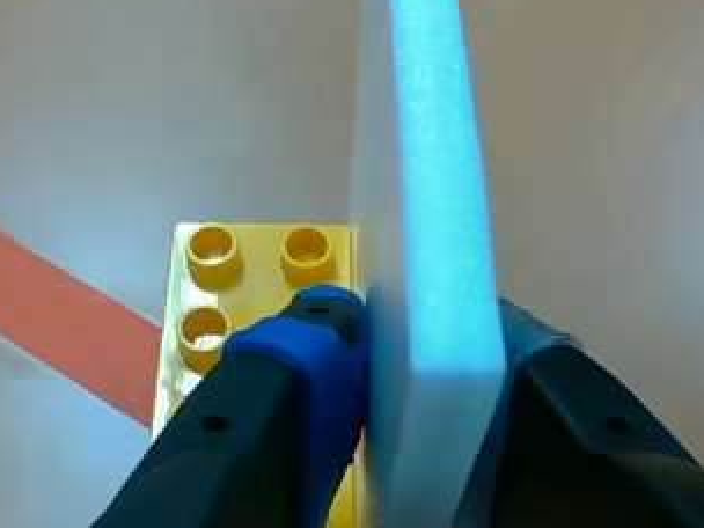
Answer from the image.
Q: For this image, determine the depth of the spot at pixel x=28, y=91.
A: approx. 23.0 cm
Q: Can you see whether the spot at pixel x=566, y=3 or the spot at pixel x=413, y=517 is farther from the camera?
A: the spot at pixel x=566, y=3
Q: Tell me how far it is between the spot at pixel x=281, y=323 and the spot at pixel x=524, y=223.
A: approx. 11.6 cm
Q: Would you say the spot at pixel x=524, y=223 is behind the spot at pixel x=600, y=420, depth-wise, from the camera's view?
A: yep
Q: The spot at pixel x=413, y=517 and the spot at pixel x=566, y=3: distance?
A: approx. 20.8 cm
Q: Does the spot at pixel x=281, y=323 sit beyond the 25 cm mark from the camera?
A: nope
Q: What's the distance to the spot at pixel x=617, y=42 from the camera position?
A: approx. 25.5 cm
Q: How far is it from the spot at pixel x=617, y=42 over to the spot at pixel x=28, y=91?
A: approx. 15.8 cm
